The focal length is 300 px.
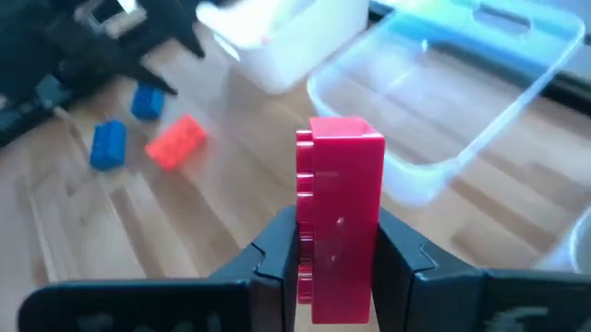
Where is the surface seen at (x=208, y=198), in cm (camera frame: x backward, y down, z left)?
(-32.1, 3.4, 10.0)

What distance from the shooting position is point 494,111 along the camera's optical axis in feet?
0.990

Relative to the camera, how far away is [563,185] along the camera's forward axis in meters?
0.252

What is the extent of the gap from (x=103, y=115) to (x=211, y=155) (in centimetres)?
21.0

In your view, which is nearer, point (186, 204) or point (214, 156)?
point (186, 204)

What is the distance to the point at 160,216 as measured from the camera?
1.057 feet

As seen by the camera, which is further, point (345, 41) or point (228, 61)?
point (228, 61)

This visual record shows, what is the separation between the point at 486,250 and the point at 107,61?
327mm

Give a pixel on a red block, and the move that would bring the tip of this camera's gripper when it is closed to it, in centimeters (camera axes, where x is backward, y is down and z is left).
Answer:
(341, 217), offset (2.3, -0.4, -0.1)

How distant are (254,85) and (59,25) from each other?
9.17 inches

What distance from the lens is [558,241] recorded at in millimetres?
232

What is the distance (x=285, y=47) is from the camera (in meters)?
0.331

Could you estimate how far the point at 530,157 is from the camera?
0.887 feet

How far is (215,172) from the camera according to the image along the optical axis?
33.7cm

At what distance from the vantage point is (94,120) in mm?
434

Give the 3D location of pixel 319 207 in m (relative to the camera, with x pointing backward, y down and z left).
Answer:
(-0.085, 0.012, -0.005)

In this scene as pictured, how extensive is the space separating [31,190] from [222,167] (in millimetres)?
267

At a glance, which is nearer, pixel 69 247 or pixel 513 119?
pixel 513 119
